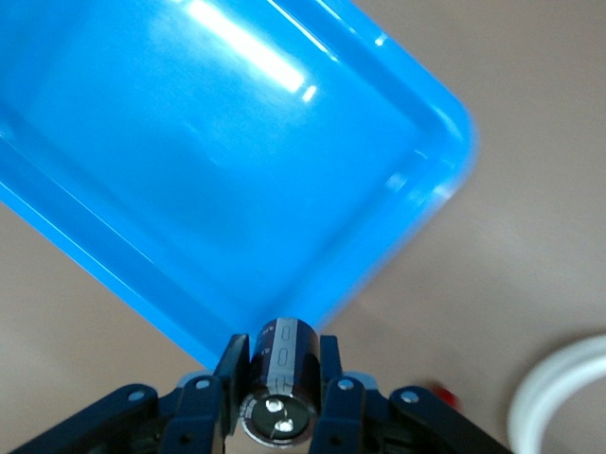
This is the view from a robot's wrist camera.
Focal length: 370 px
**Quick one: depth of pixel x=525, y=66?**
9.7 inches

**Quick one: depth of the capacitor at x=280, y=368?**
5.3 inches

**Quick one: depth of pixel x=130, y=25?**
10.5 inches

